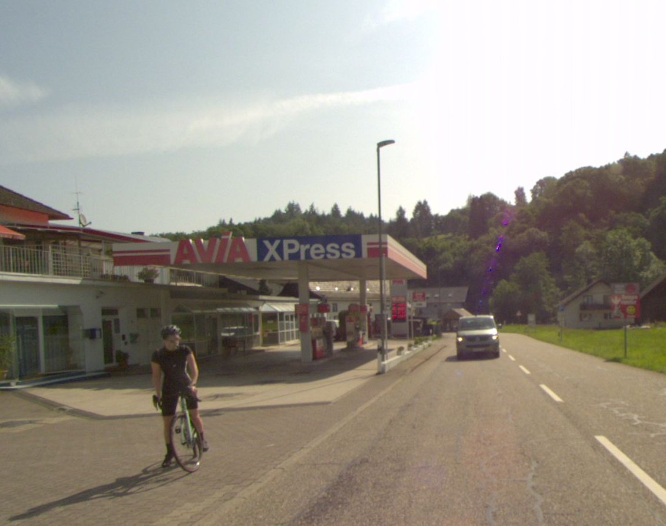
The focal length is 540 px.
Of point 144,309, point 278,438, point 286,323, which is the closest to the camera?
point 278,438

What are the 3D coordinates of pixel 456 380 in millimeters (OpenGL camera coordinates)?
(3603, -3386, -14934)

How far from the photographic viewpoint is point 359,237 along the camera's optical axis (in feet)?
72.2

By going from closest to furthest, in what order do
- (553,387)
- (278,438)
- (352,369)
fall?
(278,438), (553,387), (352,369)

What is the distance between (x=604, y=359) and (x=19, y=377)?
21.1 metres

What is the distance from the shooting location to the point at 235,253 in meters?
23.2

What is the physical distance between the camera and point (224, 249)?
76.5 ft

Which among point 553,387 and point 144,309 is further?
point 144,309

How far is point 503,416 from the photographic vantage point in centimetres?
830

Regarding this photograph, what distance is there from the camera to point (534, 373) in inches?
584

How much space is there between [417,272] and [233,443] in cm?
2263

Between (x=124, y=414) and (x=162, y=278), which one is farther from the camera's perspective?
(x=162, y=278)

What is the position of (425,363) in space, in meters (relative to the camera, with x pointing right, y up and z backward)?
(3.97, -4.18, -22.12)

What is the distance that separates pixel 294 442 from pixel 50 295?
16673 mm

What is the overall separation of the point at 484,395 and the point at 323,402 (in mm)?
3752

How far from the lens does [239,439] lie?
916cm

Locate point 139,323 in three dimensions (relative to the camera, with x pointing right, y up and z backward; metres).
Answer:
(-8.07, -2.89, -27.03)

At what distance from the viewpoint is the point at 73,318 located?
77.0ft

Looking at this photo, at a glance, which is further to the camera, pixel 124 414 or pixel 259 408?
pixel 124 414

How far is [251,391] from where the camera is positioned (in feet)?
55.5

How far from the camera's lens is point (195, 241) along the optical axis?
77.5 feet

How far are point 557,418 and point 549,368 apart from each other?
9.20 metres

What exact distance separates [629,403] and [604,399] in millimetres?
629
